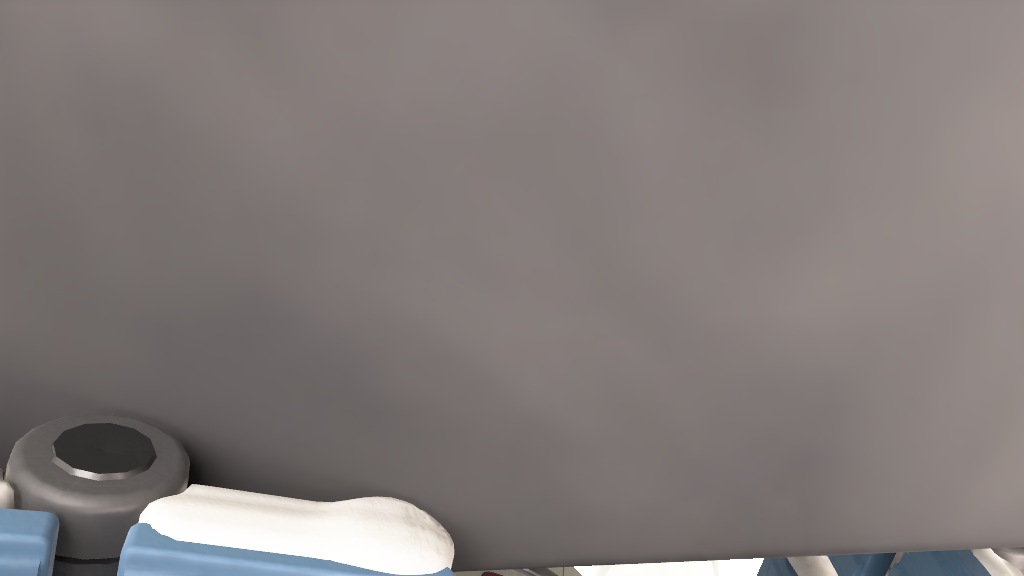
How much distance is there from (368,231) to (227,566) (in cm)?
3.1

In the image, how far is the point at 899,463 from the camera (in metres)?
0.085

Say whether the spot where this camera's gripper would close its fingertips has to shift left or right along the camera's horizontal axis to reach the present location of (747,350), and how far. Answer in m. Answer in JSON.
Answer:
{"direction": "right", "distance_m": 0.023}

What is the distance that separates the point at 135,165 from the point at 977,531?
8.5 centimetres

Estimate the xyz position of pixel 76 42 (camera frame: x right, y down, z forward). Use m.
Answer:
(-0.039, -0.022, 0.081)

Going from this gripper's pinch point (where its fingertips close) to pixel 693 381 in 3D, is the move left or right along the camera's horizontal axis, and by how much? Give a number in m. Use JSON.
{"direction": "right", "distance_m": 0.019}

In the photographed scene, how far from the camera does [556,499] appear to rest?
0.289 feet

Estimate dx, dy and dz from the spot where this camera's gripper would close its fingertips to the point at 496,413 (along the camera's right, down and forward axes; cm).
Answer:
(0.0, -1.7, -6.0)

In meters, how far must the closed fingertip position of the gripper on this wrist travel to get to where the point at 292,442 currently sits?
0.063

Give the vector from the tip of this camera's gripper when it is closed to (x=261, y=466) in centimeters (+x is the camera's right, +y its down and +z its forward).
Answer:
(-2.3, -1.2, -5.7)

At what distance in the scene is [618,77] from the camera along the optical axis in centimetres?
7.8

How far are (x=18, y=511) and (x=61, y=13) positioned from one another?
0.043 metres

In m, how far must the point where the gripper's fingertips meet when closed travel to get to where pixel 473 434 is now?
0.062

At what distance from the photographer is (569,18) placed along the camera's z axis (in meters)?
0.077

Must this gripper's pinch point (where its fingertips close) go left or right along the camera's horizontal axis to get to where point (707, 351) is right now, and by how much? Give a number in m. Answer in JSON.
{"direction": "right", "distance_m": 0.020}

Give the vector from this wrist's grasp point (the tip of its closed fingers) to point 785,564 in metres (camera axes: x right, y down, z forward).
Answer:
(0.048, 0.017, 0.007)

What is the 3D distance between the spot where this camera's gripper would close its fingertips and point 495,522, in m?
0.058
